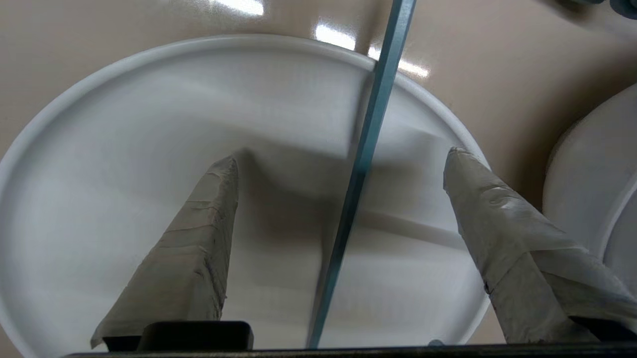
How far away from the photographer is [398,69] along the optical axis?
0.451ft

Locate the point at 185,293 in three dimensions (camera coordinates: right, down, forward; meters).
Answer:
(-0.028, 0.024, 0.067)

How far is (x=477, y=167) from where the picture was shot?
0.355 feet

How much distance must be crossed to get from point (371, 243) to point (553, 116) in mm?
106

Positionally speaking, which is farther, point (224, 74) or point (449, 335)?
point (449, 335)

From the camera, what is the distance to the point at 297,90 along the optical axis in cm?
13.2

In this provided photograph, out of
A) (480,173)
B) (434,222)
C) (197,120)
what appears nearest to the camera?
(480,173)

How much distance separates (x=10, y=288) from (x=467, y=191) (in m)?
0.200

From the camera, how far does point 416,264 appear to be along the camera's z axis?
0.596 ft

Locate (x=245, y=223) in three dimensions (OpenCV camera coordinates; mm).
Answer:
(-37, 21, 156)

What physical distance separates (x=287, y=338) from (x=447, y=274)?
0.102 meters

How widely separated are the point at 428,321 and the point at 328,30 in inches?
7.06

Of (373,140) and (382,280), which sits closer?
(373,140)

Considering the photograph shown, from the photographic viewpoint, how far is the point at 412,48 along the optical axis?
0.442 feet

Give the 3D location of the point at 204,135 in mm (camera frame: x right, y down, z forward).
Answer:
(-49, -18, 135)

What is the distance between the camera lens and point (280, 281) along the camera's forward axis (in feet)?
0.569

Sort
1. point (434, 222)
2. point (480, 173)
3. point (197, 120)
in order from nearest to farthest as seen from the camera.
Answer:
1. point (480, 173)
2. point (197, 120)
3. point (434, 222)

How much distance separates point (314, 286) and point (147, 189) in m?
0.099

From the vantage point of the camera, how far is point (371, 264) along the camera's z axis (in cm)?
17.7

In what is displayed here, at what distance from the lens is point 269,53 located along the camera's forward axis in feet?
0.405

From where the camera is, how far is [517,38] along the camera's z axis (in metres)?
0.136

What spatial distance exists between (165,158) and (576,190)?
0.547 ft
